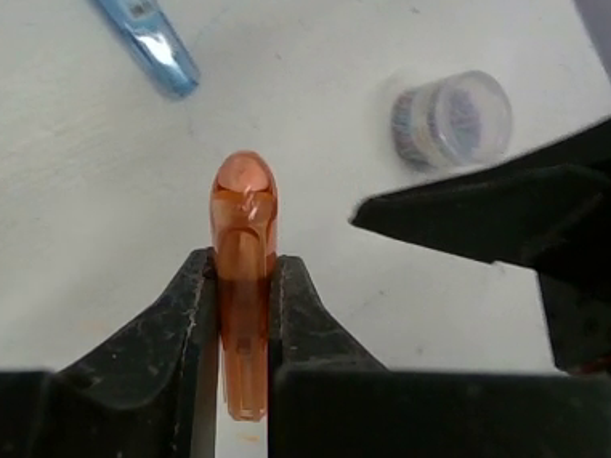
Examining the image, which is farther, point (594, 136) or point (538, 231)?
point (538, 231)

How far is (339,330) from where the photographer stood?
0.322 ft

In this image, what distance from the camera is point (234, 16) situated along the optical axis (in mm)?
358

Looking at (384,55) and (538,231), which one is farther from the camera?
(384,55)

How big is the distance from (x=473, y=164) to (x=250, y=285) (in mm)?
304

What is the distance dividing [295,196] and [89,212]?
0.399ft

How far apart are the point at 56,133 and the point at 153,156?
0.049 meters

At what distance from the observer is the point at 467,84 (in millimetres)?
389

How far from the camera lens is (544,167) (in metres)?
0.191

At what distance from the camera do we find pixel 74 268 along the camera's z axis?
295 millimetres

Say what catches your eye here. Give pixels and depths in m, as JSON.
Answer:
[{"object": "short orange marker", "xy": [244, 241], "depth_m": 0.118}, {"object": "blue marker", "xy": [129, 0], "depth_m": 0.308}]

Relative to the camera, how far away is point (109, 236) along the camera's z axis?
0.305 metres

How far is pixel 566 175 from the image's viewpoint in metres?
0.188

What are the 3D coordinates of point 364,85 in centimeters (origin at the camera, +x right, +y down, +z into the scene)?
(3.9, -9.4, 41.0)

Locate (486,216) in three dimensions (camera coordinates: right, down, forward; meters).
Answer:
(0.058, -0.004, 0.205)

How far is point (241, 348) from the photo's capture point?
13.4 cm

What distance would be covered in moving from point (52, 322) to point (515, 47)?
1.331ft
